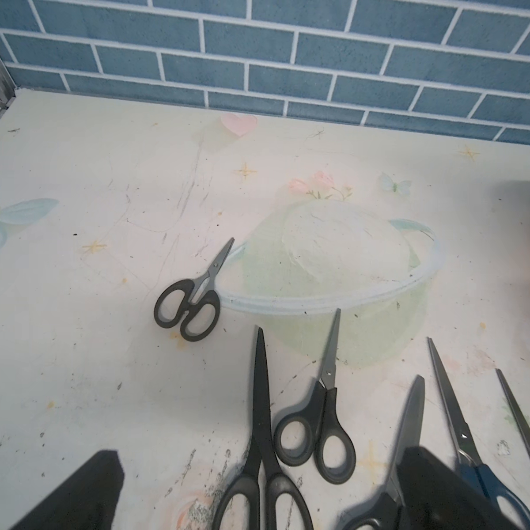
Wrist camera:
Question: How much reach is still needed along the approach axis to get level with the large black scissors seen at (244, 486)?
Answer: 0.066 m

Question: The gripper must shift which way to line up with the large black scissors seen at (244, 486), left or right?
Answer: Left

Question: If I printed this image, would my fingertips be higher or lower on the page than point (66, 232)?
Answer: Lower

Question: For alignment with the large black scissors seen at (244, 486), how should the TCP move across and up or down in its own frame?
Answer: 0.011 m to the left, then 0.132 m down

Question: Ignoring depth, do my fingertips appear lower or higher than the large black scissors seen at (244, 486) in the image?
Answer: Higher

